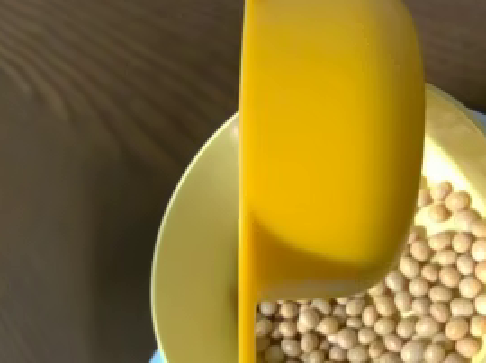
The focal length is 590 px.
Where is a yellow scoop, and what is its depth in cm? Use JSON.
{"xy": [333, 65], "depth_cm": 9.5}
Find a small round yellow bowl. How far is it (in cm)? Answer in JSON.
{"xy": [193, 265], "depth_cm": 21.0}
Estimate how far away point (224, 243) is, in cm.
21.8
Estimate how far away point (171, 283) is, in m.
0.204
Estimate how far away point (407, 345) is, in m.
0.182
